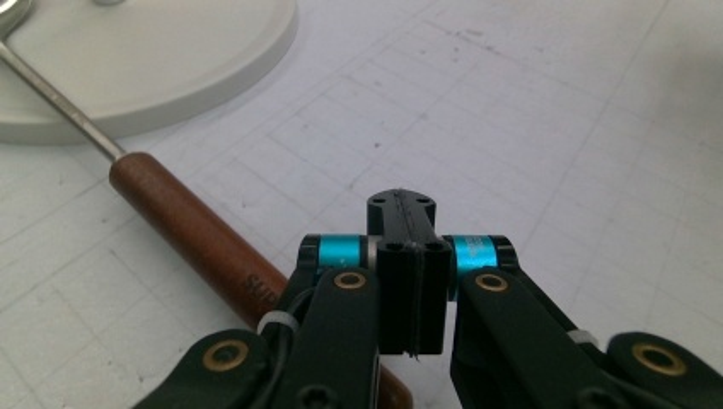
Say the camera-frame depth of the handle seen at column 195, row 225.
~0.120 m.
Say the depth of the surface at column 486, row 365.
~0.061 m.
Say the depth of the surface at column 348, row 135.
~0.175 m.
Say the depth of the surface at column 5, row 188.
~0.148 m.
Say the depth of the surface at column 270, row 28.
~0.203 m.
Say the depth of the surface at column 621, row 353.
~0.054 m.
